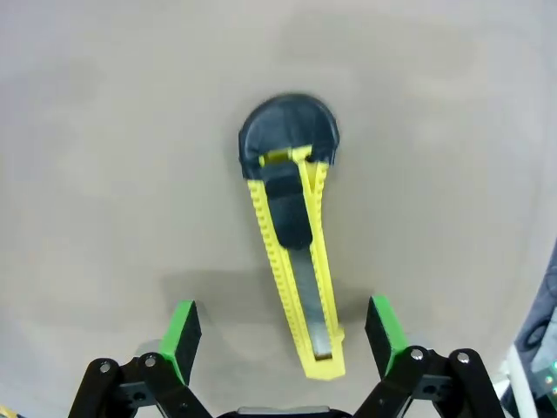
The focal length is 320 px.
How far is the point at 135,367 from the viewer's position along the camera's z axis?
9.2 centimetres

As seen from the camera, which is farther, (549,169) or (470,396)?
(549,169)

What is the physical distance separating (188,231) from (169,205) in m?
0.014

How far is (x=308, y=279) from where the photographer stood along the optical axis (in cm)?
13.4

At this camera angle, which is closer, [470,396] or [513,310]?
[470,396]

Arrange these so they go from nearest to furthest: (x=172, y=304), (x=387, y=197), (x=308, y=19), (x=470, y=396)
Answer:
(x=470, y=396)
(x=308, y=19)
(x=387, y=197)
(x=172, y=304)

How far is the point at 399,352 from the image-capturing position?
9.5 cm

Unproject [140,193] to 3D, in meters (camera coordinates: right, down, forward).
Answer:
(-0.060, -0.009, 0.127)

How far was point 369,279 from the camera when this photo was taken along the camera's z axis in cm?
14.2

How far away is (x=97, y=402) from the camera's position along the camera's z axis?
2.85 inches

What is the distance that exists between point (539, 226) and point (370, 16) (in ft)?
0.459

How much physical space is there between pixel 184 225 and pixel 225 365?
0.090m

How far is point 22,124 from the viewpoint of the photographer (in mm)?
113

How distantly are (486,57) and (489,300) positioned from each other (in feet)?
0.428

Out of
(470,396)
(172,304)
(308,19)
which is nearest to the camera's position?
(470,396)

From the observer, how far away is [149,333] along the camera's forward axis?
6.26 inches

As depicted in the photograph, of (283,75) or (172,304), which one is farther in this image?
(172,304)

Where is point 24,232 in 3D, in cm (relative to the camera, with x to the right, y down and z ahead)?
(-14.4, 1.0, 13.6)

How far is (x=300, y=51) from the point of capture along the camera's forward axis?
0.344 feet

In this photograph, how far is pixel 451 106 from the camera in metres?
0.111

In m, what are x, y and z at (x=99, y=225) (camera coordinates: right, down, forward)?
(-0.086, 0.005, 0.133)

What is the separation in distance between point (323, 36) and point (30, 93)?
134 mm

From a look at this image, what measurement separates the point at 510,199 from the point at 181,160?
0.154 meters
